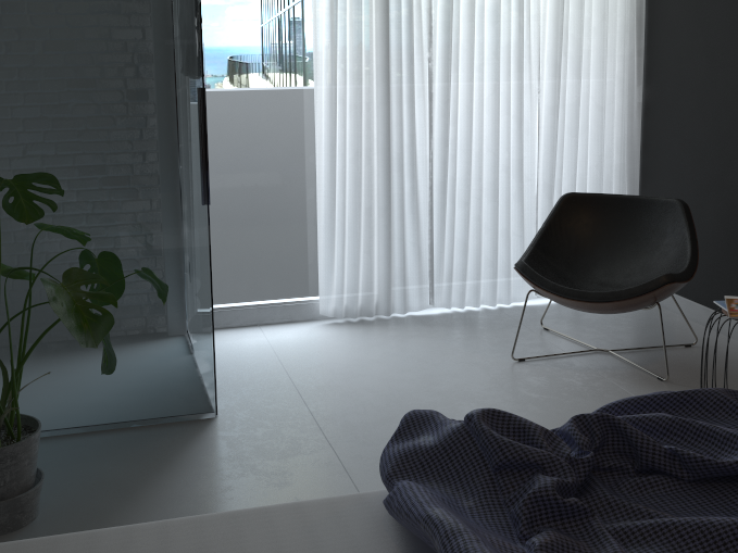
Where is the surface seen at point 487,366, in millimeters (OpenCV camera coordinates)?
(528, 400, 4312)

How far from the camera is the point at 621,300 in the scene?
4.03 meters

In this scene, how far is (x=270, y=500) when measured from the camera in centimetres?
309

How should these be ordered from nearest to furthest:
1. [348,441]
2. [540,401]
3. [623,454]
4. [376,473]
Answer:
[623,454], [376,473], [348,441], [540,401]

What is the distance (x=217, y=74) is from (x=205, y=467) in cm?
216

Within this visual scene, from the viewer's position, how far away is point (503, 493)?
73.8 inches

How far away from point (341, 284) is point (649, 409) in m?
2.92

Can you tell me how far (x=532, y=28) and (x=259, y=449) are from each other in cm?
274

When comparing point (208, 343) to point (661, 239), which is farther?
point (661, 239)

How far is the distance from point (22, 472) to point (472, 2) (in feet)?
10.4

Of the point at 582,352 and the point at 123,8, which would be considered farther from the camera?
the point at 582,352

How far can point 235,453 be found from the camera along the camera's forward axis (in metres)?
3.44

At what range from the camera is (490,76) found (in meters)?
4.97

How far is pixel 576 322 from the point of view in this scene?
4.97 metres

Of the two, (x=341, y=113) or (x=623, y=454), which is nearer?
(x=623, y=454)

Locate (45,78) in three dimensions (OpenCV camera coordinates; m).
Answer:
(-1.13, -0.69, 3.33)

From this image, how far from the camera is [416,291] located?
5.11 metres

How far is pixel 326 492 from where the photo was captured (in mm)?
3135

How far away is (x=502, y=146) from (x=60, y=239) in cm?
251

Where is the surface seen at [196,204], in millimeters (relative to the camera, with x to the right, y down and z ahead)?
(-644, -268, 3569)

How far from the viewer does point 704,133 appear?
4724 millimetres

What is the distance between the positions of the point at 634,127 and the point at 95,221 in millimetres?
3087

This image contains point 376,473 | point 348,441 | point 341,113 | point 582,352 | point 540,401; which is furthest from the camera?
point 341,113
